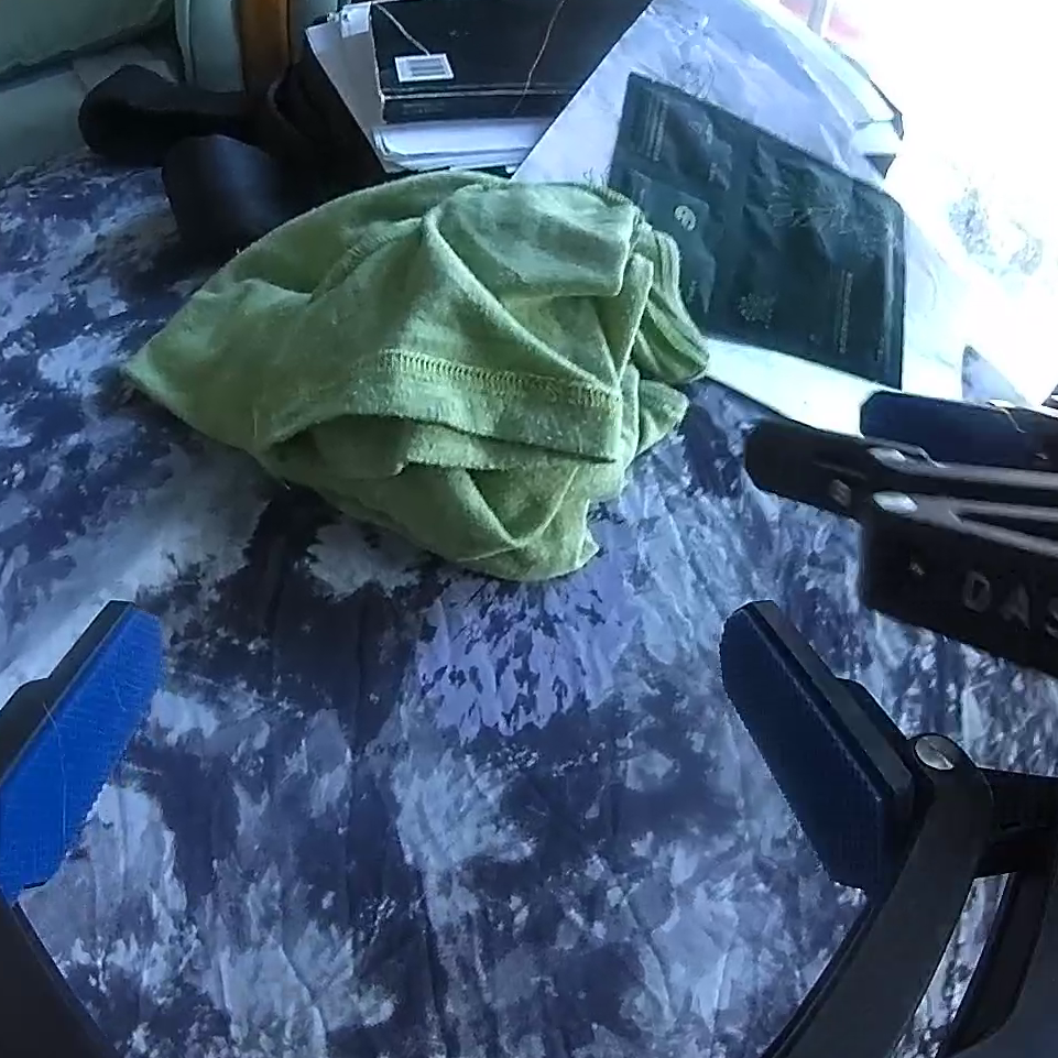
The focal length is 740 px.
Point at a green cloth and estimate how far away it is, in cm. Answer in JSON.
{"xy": [458, 356], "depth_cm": 22.8}
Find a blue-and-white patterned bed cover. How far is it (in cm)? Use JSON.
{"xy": [421, 822], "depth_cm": 21.0}
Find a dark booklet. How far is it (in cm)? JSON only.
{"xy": [470, 52], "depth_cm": 37.2}
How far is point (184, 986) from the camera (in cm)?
16.5
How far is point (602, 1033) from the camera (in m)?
0.16
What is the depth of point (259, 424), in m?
0.25
